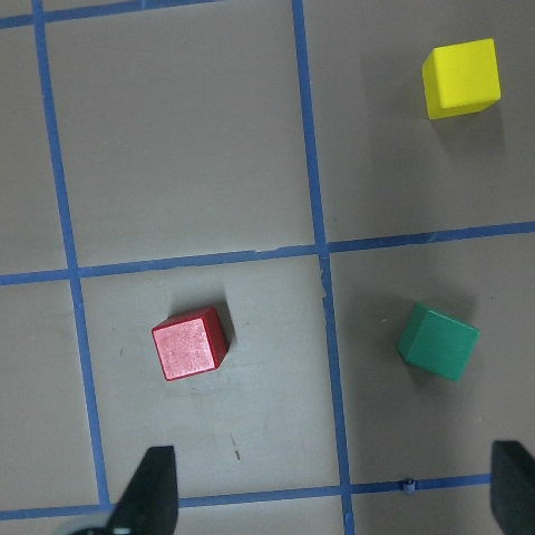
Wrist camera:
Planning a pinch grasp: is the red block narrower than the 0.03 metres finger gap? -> no
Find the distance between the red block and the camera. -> 0.450 metres from the camera.
